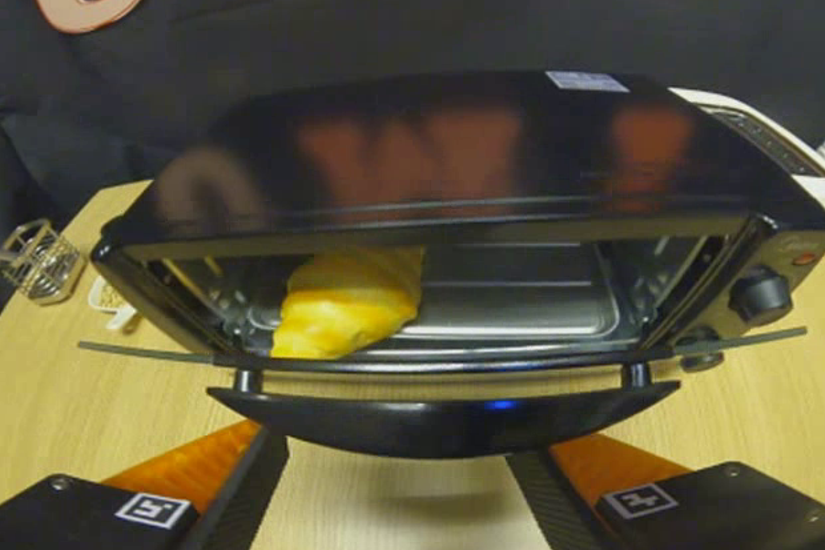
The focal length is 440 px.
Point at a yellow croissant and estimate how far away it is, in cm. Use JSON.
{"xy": [351, 302], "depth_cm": 25.4}
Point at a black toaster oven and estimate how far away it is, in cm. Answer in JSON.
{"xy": [700, 245], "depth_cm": 17.5}
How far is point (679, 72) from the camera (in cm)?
46.6
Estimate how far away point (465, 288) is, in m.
0.312
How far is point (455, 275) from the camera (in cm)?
32.3
